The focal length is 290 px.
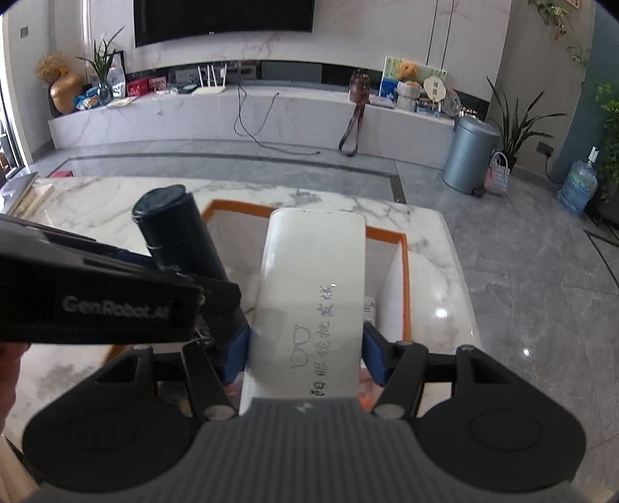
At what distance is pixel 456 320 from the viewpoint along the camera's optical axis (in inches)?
13.65

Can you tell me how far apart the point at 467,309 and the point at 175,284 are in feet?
1.281

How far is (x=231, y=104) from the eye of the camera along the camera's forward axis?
1.450 m

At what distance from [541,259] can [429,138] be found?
0.899 meters

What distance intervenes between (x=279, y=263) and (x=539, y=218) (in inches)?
74.36

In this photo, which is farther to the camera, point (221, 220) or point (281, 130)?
point (281, 130)

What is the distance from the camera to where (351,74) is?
4.938 ft

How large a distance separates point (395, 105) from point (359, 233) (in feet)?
5.310

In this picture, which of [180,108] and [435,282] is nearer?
[435,282]

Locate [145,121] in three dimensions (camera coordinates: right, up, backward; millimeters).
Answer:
(-1064, 921, -1551)

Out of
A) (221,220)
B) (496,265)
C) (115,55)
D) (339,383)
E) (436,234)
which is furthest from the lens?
(115,55)

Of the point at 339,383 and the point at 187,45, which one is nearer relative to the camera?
the point at 339,383

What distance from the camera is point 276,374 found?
0.126m

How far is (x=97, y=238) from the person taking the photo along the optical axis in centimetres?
40.8

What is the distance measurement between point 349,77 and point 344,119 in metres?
0.365

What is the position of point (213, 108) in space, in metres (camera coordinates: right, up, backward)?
(-0.542, 0.892, -1.477)

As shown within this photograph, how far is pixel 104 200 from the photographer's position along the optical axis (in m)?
0.491

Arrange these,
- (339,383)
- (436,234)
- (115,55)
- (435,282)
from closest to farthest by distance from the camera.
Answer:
1. (339,383)
2. (435,282)
3. (436,234)
4. (115,55)

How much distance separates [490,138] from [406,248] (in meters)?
1.345

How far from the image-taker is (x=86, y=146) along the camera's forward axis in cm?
168.8

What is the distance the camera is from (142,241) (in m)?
0.412

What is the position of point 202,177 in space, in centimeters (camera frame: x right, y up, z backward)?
(-50.4, 40.6, -131.9)

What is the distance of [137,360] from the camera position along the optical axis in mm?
81
